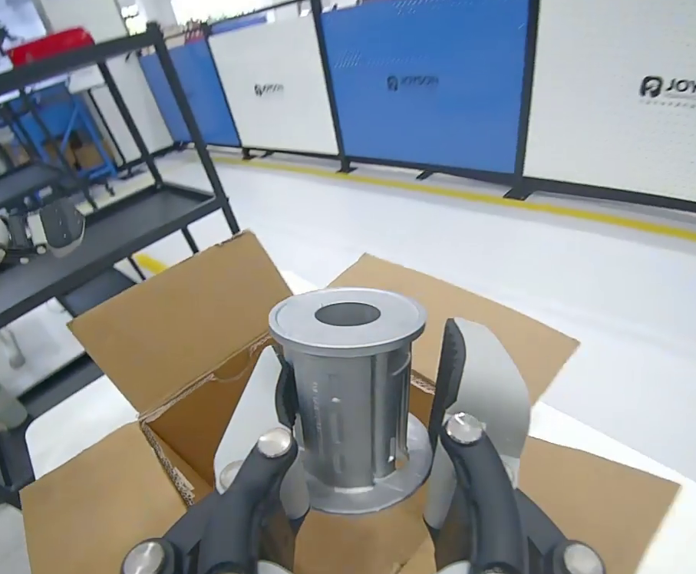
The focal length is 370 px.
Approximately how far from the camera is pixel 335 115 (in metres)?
2.964

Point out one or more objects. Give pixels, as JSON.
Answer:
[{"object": "flanged metal cylinder", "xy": [348, 326]}]

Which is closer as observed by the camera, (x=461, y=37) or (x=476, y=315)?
(x=476, y=315)

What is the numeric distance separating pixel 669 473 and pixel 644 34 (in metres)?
2.074

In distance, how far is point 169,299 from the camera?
42.1 centimetres

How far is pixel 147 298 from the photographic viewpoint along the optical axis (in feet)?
1.355

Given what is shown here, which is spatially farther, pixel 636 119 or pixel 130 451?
pixel 636 119

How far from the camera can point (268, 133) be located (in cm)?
353.8

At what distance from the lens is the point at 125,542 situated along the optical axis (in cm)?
27.2

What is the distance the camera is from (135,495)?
1.003 feet

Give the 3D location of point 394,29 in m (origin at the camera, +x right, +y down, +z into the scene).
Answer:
(0.270, -1.536, 2.335)

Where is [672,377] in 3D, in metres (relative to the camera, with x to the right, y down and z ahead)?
(1.067, 0.298, 1.082)

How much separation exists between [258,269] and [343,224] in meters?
1.946

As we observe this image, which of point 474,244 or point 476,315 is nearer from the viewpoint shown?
point 476,315

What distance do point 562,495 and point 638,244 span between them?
1986mm

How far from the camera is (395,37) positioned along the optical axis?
7.741ft

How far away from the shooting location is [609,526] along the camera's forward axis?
0.200 metres

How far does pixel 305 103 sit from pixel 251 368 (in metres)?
3.043
